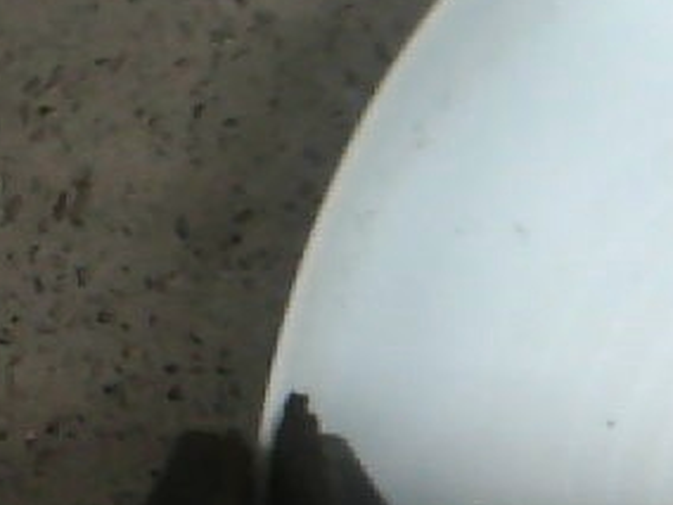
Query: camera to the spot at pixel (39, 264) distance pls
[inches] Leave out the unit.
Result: 6.3
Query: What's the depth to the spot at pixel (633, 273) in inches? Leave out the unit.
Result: 6.7
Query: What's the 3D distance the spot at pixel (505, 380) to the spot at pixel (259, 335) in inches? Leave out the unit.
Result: 1.4
